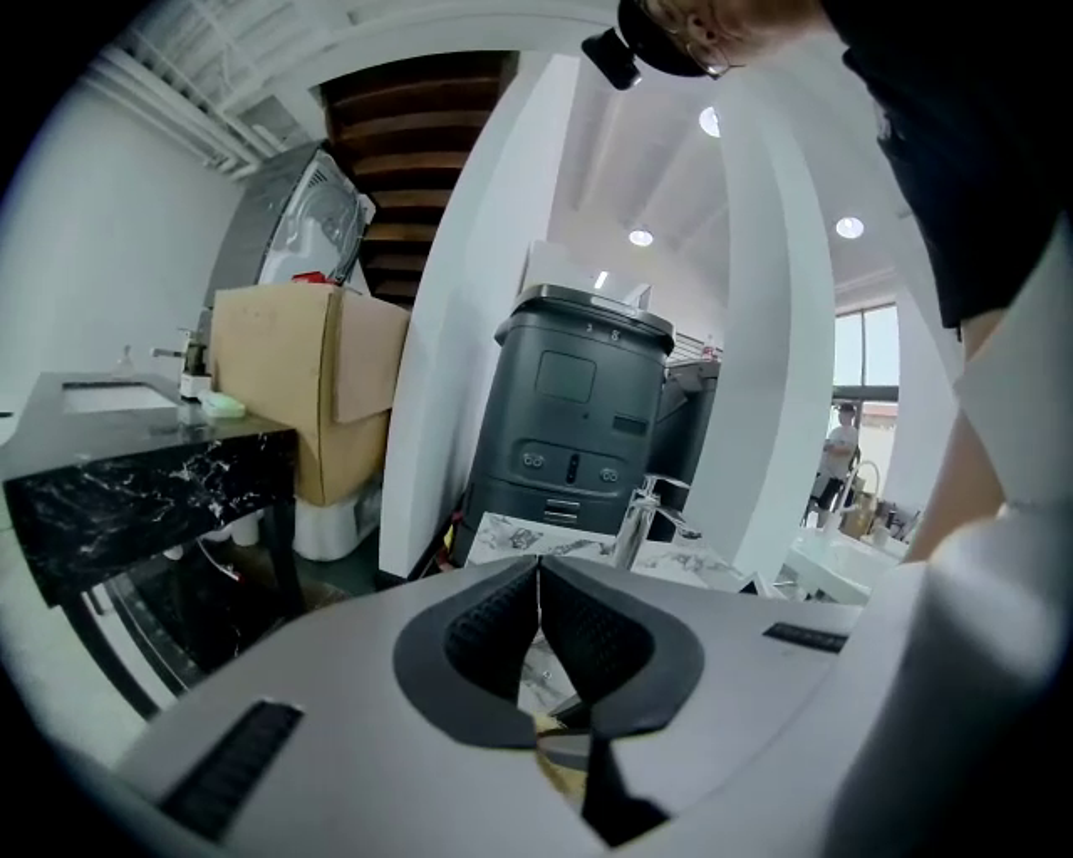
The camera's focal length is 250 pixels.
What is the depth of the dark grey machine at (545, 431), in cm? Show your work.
Physical size ≈ 51.8 cm
Edge pixels: (483, 419), (649, 451)
Size in pixels = √((649 − 483)² + (451 − 419)²) = 169 px
Distance = focal length × physical size / size in pixels = 250 × 51.8 / 169 = 76.6 cm
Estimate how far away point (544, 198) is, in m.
1.717
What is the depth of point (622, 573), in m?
0.087
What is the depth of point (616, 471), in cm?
72.9
